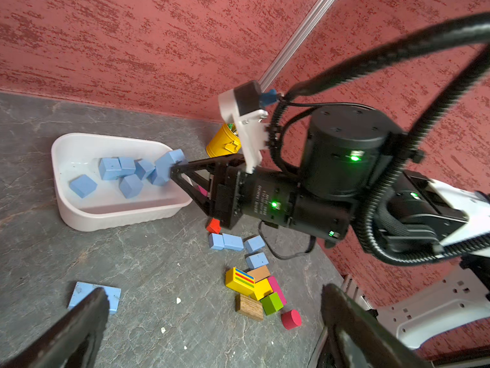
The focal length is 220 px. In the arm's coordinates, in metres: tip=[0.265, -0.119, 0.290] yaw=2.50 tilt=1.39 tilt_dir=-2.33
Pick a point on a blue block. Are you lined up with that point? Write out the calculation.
Blue block: at (116, 292)
Where the gripper would land, going straight down: below the picture
Error right in the picture ≈ 0.002 m
Error up in the picture ≈ 0.100 m
Picture right, in the arm's axes = (cos(yaw), sin(yaw)) = (cos(2.50), sin(2.50)) = (-0.801, 0.598)
Picture up, in the arm's axes = (-sin(yaw), cos(yaw)) = (-0.598, -0.801)
Move = error right · picture right + error up · picture up = 0.002 · (-0.801, 0.598) + 0.100 · (-0.598, -0.801) = (-0.061, -0.079) m
Goal = tip + move = (0.265, -0.119) + (-0.061, -0.079) = (0.204, -0.198) m
Length of the move = √((-0.061)² + (-0.079)²) = 0.100 m
Lined up (within 0.02 m)? 0.100 ≥ 0.02, so no
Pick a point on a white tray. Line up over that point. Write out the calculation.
White tray: at (109, 203)
Where the gripper would land, going straight down: below the picture
Error right in the picture ≈ -0.058 m
Error up in the picture ≈ 0.239 m
Picture right, in the arm's axes = (cos(yaw), sin(yaw)) = (cos(2.50), sin(2.50)) = (-0.801, 0.598)
Picture up, in the arm's axes = (-sin(yaw), cos(yaw)) = (-0.598, -0.801)
Move = error right · picture right + error up · picture up = -0.058 · (-0.801, 0.598) + 0.239 · (-0.598, -0.801) = (-0.096, -0.226) m
Goal = tip + move = (0.265, -0.119) + (-0.096, -0.226) = (0.169, -0.345) m
Length of the move = √((-0.096)² + (-0.226)²) = 0.246 m
Lined up before the move (within 0.02 m)? 0.246 ≥ 0.02, so no
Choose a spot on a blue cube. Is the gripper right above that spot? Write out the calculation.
Blue cube: at (131, 186)
Where the gripper would land, going straight down: below the picture
Error right in the picture ≈ -0.036 m
Error up in the picture ≈ 0.266 m
Picture right, in the arm's axes = (cos(yaw), sin(yaw)) = (cos(2.50), sin(2.50)) = (-0.801, 0.598)
Picture up, in the arm's axes = (-sin(yaw), cos(yaw)) = (-0.598, -0.801)
Move = error right · picture right + error up · picture up = -0.036 · (-0.801, 0.598) + 0.266 · (-0.598, -0.801) = (-0.130, -0.235) m
Goal = tip + move = (0.265, -0.119) + (-0.130, -0.235) = (0.135, -0.354) m
Length of the move = √((-0.130)² + (-0.235)²) = 0.269 m
Lined up (within 0.02 m)? 0.269 ≥ 0.02, so no
